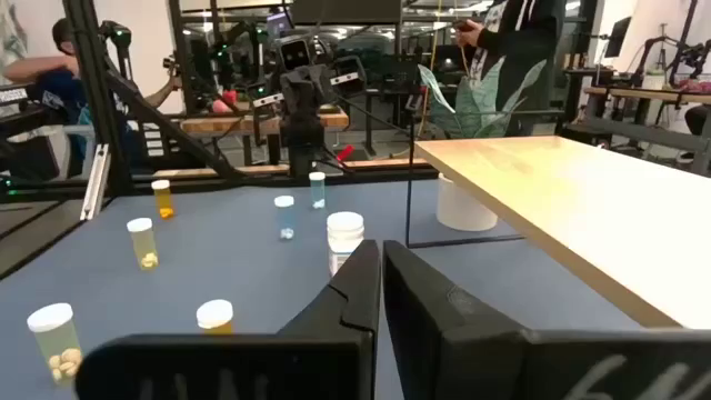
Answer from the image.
In the image, the sideways direction toward the white bottle for the gripper is left.
To reach the white bottle, the white cap located at <52, 316> would have to move horizontally in the image, toward the right.
Toward the white cap located at <52, 316>, the white bottle must move in the image in this vertical direction: down.
